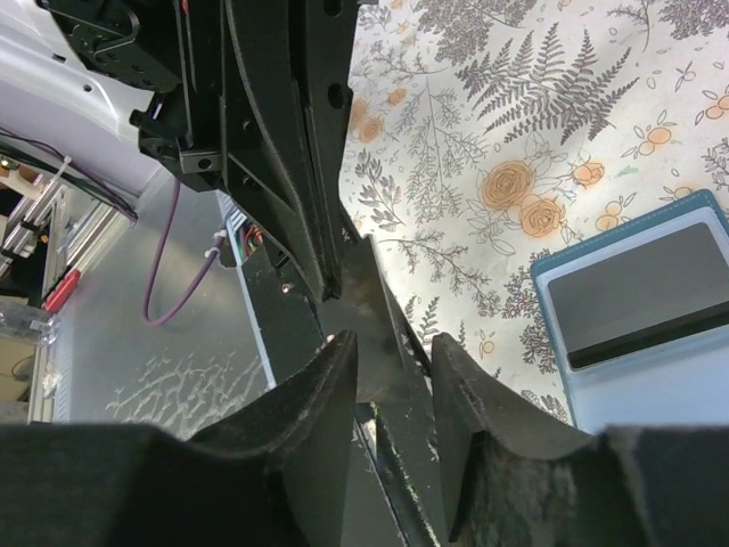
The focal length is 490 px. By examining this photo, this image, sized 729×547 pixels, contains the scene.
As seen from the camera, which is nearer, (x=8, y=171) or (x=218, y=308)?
(x=218, y=308)

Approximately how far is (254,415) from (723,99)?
1.014ft

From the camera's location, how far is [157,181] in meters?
0.764

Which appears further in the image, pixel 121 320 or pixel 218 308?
pixel 121 320

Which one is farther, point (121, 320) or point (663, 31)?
point (121, 320)

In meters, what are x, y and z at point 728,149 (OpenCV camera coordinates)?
(0.196, -0.067, 0.251)

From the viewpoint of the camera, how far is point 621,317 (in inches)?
9.68

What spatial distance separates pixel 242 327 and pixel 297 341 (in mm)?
87

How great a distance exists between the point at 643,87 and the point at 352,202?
24.2 cm

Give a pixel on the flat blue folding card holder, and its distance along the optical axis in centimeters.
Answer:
(694, 386), 21.1 centimeters

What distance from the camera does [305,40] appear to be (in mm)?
186

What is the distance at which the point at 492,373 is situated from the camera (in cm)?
29.3

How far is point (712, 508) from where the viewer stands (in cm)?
2.8

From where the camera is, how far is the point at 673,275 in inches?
9.32

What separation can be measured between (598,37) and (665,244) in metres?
0.177

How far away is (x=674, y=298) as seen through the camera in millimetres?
232

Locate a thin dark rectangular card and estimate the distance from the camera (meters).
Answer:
(373,302), 0.166 meters

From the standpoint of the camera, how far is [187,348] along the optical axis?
528mm

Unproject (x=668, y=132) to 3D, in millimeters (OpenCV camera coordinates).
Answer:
(178, -83, 277)

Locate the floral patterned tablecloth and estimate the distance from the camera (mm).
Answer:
(502,113), 367 mm
